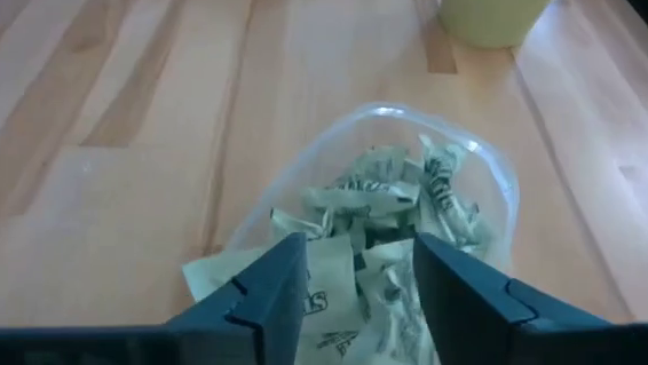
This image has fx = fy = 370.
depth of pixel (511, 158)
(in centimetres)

23.4 cm.

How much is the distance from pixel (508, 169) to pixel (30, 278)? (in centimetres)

26.6 cm.

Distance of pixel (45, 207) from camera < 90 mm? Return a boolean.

False

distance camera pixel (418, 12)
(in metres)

0.327 m.

